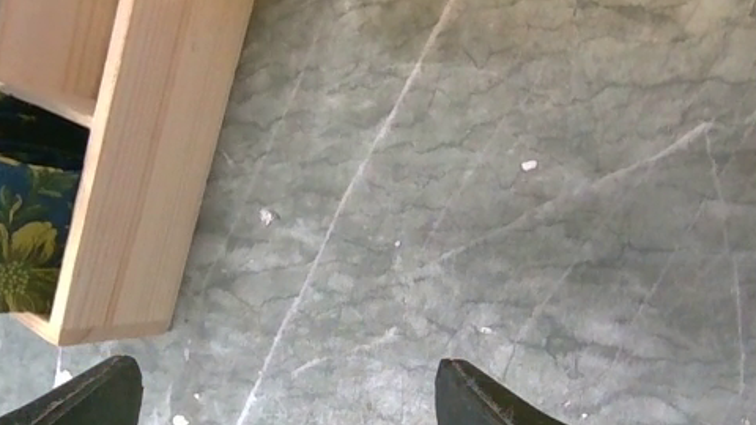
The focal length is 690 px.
[INFO] the wooden organizer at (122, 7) horizontal side vs hand: Left.
[INFO] TCP to the wooden organizer along tool axis: 13 centimeters.
